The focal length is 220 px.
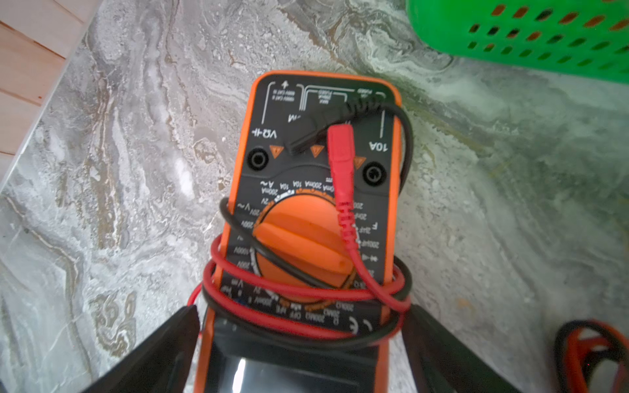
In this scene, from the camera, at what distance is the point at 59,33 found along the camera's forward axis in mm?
232

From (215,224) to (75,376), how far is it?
165mm

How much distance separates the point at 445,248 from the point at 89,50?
341mm

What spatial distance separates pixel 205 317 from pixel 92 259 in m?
0.16

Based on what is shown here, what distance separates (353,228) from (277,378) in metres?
0.06

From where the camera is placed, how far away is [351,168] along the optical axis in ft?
0.29

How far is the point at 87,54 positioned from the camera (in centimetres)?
21.5

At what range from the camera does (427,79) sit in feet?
0.43

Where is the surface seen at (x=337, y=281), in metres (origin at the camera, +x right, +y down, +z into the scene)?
(0.014, 0.033, 0.088)

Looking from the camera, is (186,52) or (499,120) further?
(186,52)

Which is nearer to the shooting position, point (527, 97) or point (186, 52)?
point (527, 97)

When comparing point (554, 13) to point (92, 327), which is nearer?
point (554, 13)

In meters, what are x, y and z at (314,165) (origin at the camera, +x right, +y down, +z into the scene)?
(0.005, -0.012, 0.097)

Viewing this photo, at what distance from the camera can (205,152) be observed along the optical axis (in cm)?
16.7

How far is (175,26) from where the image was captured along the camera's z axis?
19.0cm

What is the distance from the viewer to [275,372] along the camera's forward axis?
0.09m

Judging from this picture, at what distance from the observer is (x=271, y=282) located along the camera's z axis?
86 millimetres
